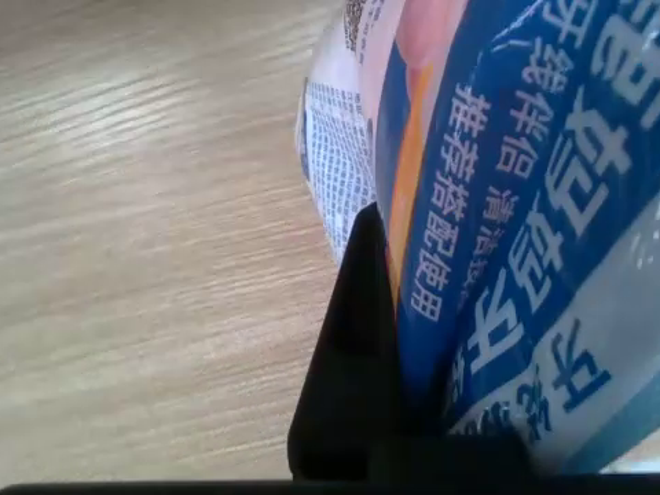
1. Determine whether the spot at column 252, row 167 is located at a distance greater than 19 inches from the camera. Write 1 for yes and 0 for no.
0
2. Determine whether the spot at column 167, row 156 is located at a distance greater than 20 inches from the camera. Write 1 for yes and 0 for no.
0
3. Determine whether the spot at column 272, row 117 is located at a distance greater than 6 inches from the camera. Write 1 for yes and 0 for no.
1
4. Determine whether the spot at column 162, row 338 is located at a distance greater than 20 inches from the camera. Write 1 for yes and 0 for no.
0
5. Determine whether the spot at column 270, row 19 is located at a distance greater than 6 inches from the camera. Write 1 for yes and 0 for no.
1
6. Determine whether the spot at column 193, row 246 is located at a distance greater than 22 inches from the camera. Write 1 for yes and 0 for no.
0
